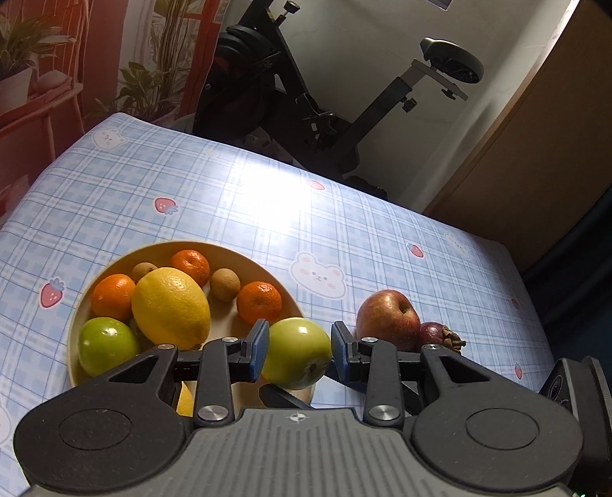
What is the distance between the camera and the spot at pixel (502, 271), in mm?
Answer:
512 millimetres or so.
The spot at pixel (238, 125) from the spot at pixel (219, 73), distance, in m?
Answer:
Estimated: 0.233 metres.
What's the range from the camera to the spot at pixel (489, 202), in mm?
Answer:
Looks like 571 millimetres.
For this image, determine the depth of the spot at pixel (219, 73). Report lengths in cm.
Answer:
Maybe 93.1 centimetres.
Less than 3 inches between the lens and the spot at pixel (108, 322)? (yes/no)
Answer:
No.
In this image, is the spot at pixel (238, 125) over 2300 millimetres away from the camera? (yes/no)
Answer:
No.
